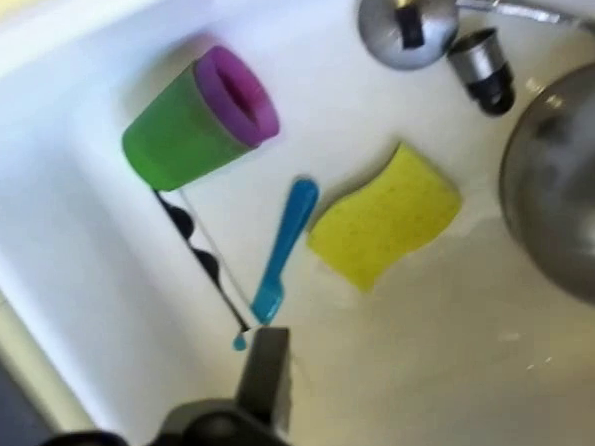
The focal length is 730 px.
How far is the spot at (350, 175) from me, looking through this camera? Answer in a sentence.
The spot at (350, 175) is at a depth of 58.6 cm.
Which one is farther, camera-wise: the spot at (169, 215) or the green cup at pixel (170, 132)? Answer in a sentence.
Of the spot at (169, 215) and the green cup at pixel (170, 132), the one farther from the camera is the spot at (169, 215).
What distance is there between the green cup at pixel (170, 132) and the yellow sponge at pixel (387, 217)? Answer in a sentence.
The estimated distance from the yellow sponge at pixel (387, 217) to the green cup at pixel (170, 132) is 18.0 cm.
